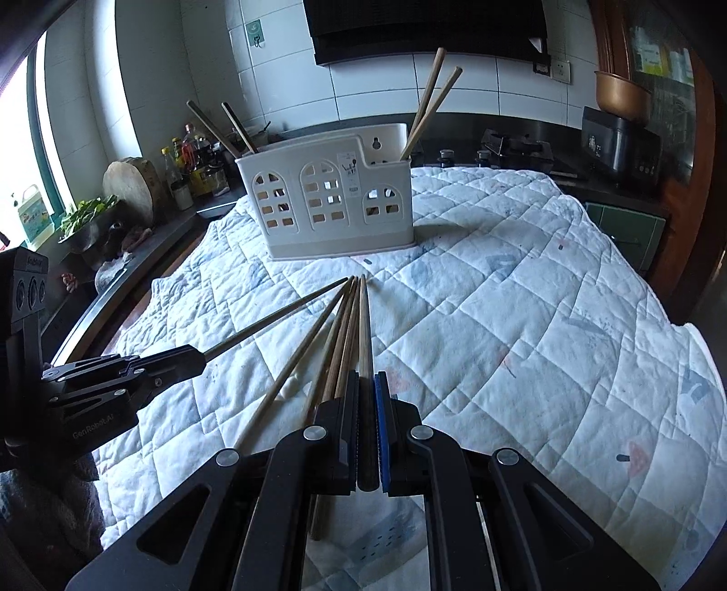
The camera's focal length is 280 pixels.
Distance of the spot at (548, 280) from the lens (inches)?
Close to 9.9 inches.

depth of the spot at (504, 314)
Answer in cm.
It's 22.9 centimeters away.

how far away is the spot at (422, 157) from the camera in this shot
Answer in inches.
Roughly 28.5 inches from the viewpoint.

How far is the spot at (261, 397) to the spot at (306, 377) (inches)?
Looks like 1.6 inches.

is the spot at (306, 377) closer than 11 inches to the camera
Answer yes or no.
yes

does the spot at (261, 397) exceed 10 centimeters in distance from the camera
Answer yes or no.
yes

